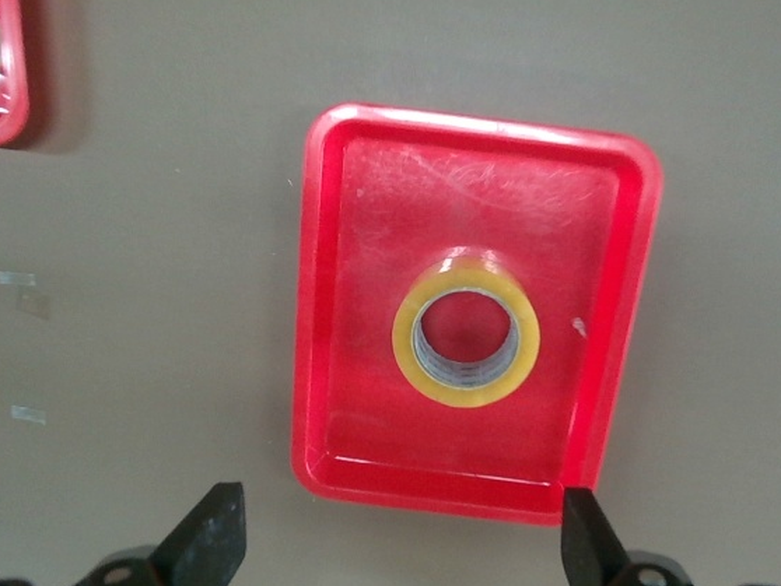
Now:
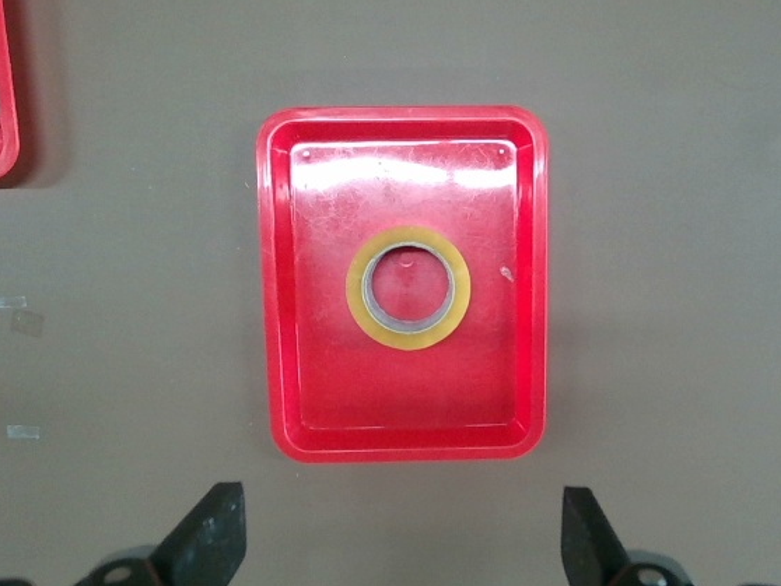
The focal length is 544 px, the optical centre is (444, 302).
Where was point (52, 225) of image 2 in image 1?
[64, 199]
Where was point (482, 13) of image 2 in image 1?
[607, 4]
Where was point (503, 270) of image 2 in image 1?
[575, 322]
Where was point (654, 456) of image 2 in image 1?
[703, 540]
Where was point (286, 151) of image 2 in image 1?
[341, 151]
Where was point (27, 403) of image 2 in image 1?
[31, 386]
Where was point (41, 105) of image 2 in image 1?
[56, 54]
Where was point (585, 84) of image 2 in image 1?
[719, 114]
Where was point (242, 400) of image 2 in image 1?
[262, 418]
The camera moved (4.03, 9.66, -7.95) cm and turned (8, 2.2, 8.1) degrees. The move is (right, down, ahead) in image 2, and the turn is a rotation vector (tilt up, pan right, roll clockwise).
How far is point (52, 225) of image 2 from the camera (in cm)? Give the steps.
Same point in image 1: (64, 199)
Lens distortion: small
Without the rotation = (64, 199) rotated by (-8, -2.2, -8.1) degrees = (30, 331)
Disparity in y = 331 - 225 = 106 px
Pixels from centre = 331 - 302 = 29 px
Depth = (focal length * move down - pixels from centre * move ahead) / disparity = (544 * 9.66 - 29 * (-7.95)) / 106 = (5255.04 - (-230.55)) / 106 = 5485.59 / 106 = 51.8 cm
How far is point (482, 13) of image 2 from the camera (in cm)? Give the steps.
Same point in image 1: (607, 4)
Lens distortion: small
Without the rotation = (607, 4) rotated by (-8, -2.2, -8.1) degrees = (540, 82)
Disparity in y = 82 - 13 = 69 px
Pixels from centre = 82 - 302 = -220 px
Depth = (focal length * move down - pixels from centre * move ahead) / disparity = (544 * 9.66 - (-220) * (-7.95)) / 69 = (5255.04 - 1749) / 69 = 3506.04 / 69 = 50.8 cm
